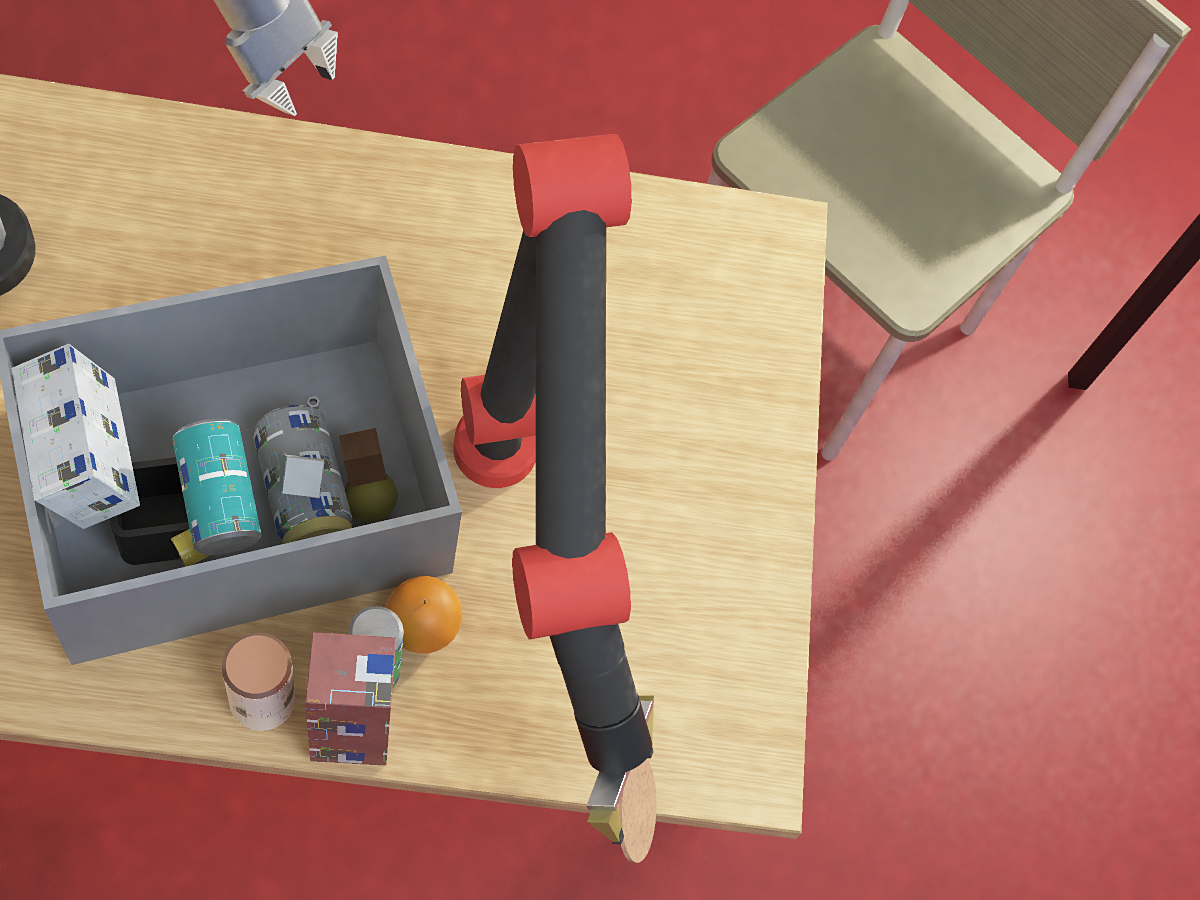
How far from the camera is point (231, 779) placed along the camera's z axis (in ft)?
8.363

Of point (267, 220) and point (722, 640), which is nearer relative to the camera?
point (722, 640)

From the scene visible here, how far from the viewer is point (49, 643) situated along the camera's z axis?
172.8 centimetres

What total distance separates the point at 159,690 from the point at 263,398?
0.344 m

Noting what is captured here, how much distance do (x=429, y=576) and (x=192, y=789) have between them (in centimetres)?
96.7

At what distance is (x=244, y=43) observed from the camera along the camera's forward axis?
1.657 m

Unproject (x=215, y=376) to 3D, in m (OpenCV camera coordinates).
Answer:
(-0.425, -0.081, 1.874)

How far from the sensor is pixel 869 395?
8.813ft

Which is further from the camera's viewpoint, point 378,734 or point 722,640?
point 722,640

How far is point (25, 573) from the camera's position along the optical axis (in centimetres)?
175.5

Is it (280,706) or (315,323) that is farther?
(315,323)

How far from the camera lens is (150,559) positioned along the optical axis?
1766 millimetres

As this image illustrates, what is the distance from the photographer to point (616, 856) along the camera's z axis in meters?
2.577

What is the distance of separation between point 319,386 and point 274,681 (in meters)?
0.396

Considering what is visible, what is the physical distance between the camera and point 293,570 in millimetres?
1670

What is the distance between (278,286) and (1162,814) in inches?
68.64

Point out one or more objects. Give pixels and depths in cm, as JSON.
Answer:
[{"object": "box", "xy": [349, 698], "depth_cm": 153.2}, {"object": "jar", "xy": [302, 441], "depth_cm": 176.6}]

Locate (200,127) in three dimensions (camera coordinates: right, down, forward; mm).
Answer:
(-474, -382, 2010)
